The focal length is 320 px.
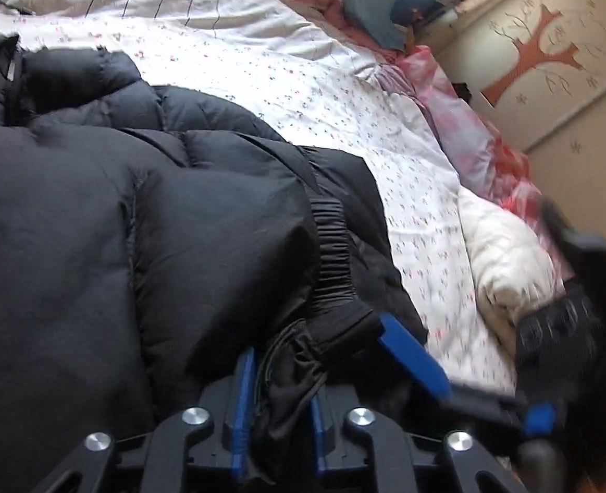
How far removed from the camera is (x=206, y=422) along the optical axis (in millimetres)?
66

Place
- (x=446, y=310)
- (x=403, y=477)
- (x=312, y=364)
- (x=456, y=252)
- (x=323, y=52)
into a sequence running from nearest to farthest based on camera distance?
(x=403, y=477), (x=312, y=364), (x=446, y=310), (x=456, y=252), (x=323, y=52)

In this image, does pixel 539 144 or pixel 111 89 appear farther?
pixel 539 144

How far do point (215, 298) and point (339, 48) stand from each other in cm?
73.4

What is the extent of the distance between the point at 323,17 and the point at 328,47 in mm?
336

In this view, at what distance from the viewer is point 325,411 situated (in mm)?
78

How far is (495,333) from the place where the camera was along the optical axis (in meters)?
0.446

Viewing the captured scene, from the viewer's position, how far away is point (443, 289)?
1.268ft

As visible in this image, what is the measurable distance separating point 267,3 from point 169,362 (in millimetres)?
717

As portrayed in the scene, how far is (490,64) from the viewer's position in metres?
1.031

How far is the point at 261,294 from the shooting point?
0.352 ft

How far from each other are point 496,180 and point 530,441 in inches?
31.00

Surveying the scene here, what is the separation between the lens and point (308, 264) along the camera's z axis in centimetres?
12.0

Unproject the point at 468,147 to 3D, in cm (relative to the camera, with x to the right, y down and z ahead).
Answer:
(41.3, -25.3, 70.2)

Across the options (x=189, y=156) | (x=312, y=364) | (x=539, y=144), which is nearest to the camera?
(x=312, y=364)

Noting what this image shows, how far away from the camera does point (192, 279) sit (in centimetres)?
10.8

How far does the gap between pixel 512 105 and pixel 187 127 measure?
52.78 inches

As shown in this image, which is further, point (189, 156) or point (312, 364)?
point (189, 156)

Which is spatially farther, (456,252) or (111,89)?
(456,252)

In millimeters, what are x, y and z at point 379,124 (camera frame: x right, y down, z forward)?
(151, -239, 590)

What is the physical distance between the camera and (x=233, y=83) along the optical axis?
38.1 centimetres

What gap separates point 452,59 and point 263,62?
1118 mm

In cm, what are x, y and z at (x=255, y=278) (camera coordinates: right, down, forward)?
(-1.6, 1.1, 10.7)
